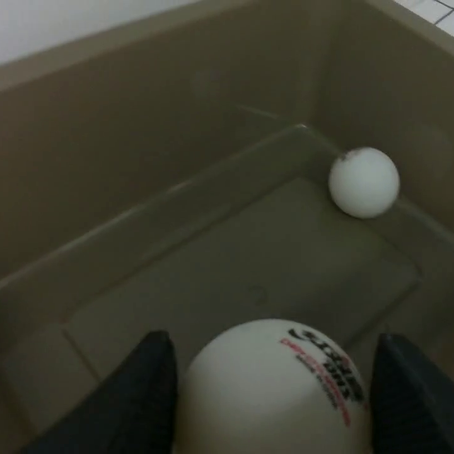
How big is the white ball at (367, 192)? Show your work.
Real size: about 4.0 cm
Edge pixels: (353, 149), (375, 216)
Size in the image = sqrt((375 - 353)^2 + (216 - 149)^2) = 71 px
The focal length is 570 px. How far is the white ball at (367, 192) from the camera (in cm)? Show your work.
Distance from the camera = focal length * real size / size in the image = 570 * 4.0 / 71 = 32.1 cm
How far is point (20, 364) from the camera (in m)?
0.250
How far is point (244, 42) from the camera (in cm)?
29.6
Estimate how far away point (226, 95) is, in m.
0.307
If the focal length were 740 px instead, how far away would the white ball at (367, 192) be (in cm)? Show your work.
Distance from the camera = focal length * real size / size in the image = 740 * 4.0 / 71 = 41.7 cm
